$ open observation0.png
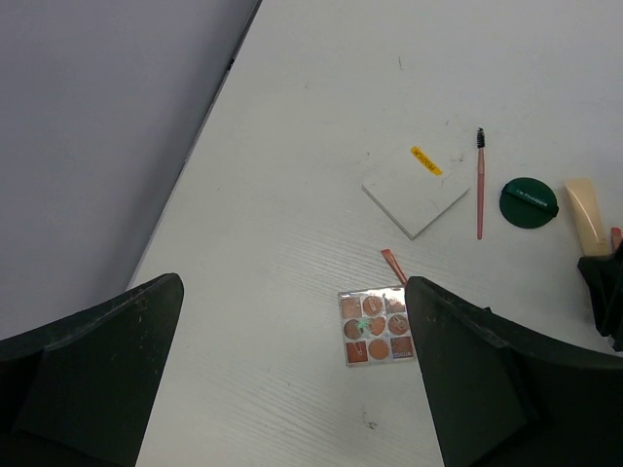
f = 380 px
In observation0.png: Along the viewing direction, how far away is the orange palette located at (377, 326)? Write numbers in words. Thirty-six centimetres
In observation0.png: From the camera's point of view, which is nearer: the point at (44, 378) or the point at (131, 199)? The point at (44, 378)
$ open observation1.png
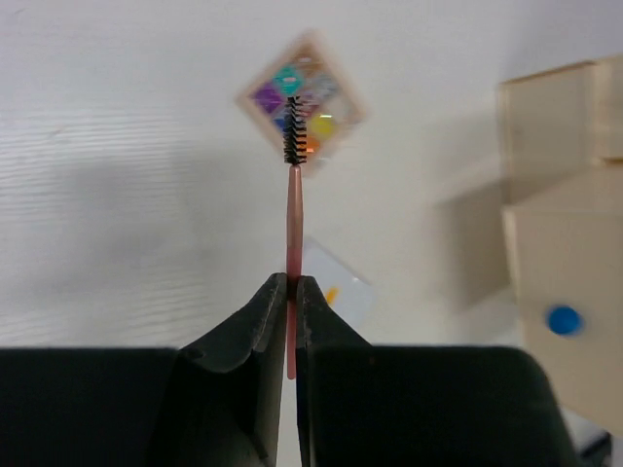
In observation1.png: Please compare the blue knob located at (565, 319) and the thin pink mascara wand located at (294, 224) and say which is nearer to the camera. The thin pink mascara wand
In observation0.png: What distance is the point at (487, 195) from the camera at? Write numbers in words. Thirty-eight centimetres
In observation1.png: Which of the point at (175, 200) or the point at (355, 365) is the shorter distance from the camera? The point at (355, 365)
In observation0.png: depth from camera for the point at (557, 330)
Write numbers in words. Thirty-four centimetres
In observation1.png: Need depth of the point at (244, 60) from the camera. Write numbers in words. Twenty-four centimetres
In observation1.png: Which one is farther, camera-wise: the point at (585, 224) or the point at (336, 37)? The point at (336, 37)
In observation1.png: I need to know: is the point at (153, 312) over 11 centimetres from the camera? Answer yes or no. Yes
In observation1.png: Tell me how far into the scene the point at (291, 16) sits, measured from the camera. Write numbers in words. Twenty-five centimetres
